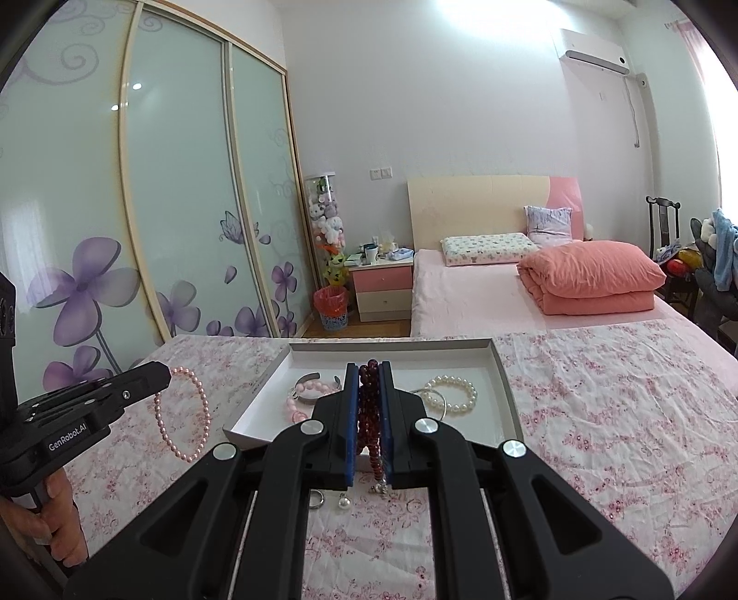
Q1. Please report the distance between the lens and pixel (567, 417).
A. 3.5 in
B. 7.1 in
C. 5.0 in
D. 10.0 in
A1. D

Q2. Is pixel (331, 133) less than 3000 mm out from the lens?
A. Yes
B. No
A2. A

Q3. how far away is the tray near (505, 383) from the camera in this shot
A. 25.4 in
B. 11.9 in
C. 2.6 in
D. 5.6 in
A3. B

